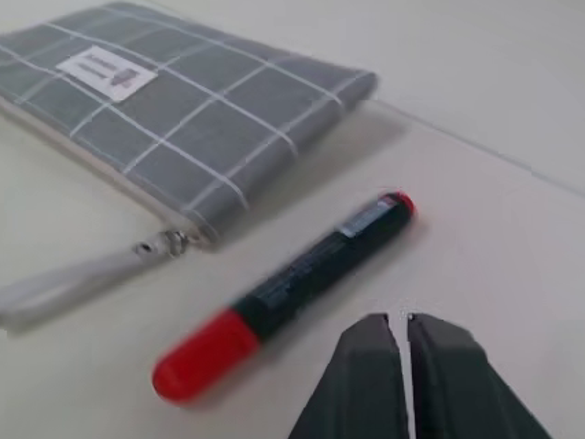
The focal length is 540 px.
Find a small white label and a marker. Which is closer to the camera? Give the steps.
Small white label: pixel (98, 67), depth ~ 27.4 cm
Marker: pixel (232, 338), depth ~ 17.5 cm
Comparison: 17.5 < 27.4
Answer: marker
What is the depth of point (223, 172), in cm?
22.3
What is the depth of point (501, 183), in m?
0.27
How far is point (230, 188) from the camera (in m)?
0.22
